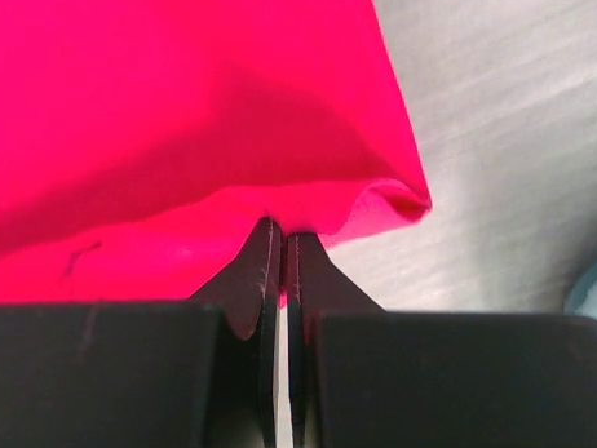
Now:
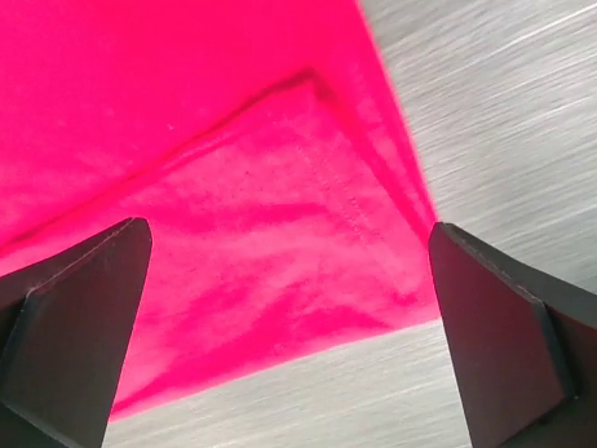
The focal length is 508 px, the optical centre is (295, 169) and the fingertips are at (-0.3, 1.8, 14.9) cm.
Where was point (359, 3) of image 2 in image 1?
out of view
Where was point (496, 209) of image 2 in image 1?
[466, 87]
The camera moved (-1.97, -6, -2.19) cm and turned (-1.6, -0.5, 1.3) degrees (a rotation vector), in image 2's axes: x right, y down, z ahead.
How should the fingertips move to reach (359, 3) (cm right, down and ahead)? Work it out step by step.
Same point in image 1: out of view, so can't triangulate
Estimated depth ≈ 18.4 cm
Right of the camera = (x − centre x) × depth ÷ focal length = (359 − 295) × 18.4 ÷ 508 = 2.3 cm
Down from the camera = (y − centre y) × depth ÷ focal length = (3 − 169) × 18.4 ÷ 508 = -6.0 cm
From the fingertips = (right, down, depth) − fingertips = (2.3, -6.0, 18.4) − (-0.3, 1.8, 14.9) = (2.6, -7.8, 3.5) cm
If I closed now, would that point be between the fingertips? no
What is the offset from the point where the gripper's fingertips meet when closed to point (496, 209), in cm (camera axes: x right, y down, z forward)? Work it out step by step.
Same point in image 1: (466, 87)
Lens distortion: small
Without the rotation = (466, 87) rotated by (1.6, 0.5, -1.3) degrees = (470, 68)
Parallax in y = 68 − 209 = -141 px
Pixels from centre = 68 − 169 = -101 px
Depth = (focal length × move down − pixels from centre × move ahead) ÷ parallax = (508 × (-6) − (-101) × (-2.19)) ÷ (-141) = (-3048 − 221.19) ÷ (-141) = -3269.19 ÷ (-141) = 23.2 cm
Right of the camera = (x − centre x) × depth ÷ focal length = (496 − 295) × 23.2 ÷ 508 = 9.2 cm
Down from the camera = (y − centre y) × depth ÷ focal length = (209 − 169) × 23.2 ÷ 508 = 1.8 cm
From the fingertips = (right, down, depth) − fingertips = (9.2, 1.8, 23.2) − (-0.3, 1.8, 14.9) = (9.5, 0.0, 8.3) cm
If I closed now, would that point be between the fingertips? no
